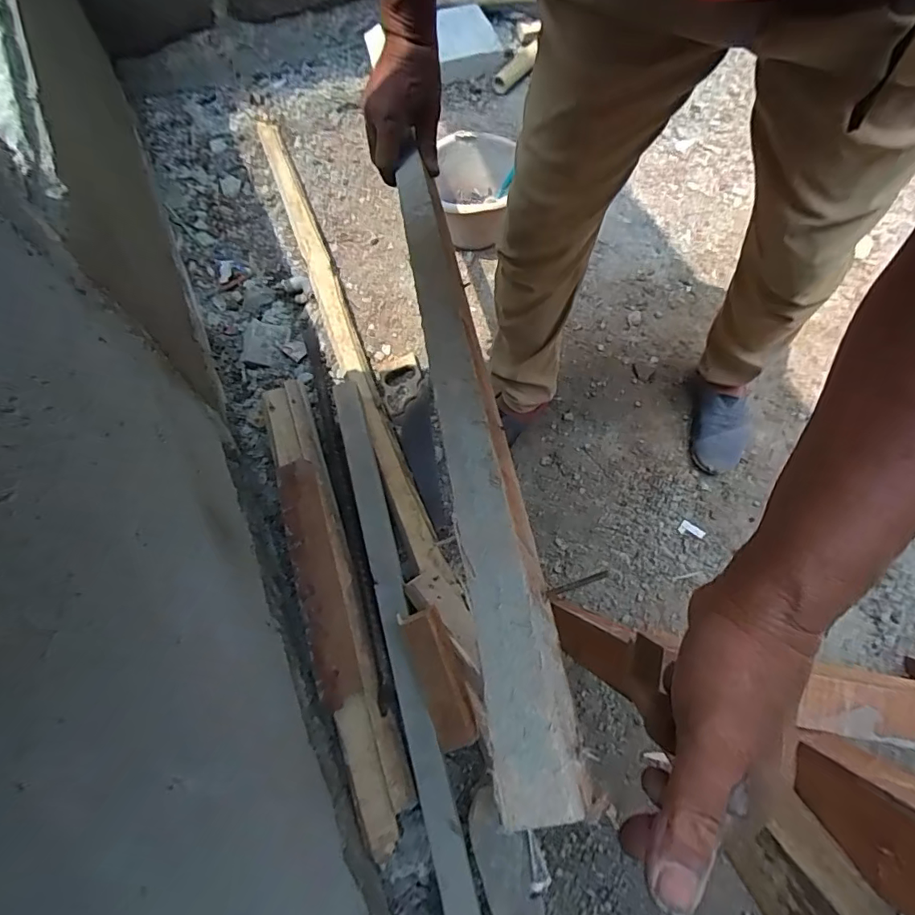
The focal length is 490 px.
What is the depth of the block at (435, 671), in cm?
76.3
